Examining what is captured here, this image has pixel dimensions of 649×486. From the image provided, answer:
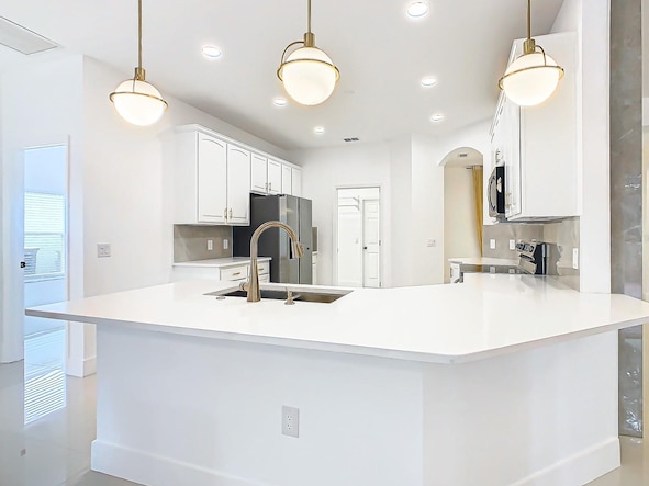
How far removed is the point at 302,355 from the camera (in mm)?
1540

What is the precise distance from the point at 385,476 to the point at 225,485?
0.73m

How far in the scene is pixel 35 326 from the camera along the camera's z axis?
4911 mm

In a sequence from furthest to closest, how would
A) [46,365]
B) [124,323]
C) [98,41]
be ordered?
[46,365] > [98,41] > [124,323]

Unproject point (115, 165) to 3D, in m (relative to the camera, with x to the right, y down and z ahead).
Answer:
(-1.87, -0.70, 3.45)

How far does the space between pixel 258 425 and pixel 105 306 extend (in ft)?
2.94

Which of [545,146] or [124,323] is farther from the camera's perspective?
[545,146]

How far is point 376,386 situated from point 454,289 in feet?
3.85

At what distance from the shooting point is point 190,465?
1750mm

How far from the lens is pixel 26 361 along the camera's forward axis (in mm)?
3714

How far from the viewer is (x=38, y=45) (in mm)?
2995

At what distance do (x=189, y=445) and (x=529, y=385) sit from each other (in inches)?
60.2

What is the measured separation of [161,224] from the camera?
4.00 metres

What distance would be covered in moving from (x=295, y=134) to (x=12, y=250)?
3.64 m

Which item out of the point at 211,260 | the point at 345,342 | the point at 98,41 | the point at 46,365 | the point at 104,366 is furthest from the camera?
the point at 211,260

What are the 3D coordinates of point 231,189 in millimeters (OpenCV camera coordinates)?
(-1128, -653, 4627)

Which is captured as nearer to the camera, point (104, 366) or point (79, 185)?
point (104, 366)

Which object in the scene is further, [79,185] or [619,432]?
[79,185]

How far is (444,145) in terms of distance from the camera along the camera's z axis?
18.8ft

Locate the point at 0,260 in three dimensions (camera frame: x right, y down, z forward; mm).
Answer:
(-2964, 160, 3562)

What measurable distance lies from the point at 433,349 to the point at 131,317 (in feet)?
3.91

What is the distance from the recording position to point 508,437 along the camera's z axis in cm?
156

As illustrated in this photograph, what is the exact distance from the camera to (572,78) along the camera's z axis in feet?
6.74
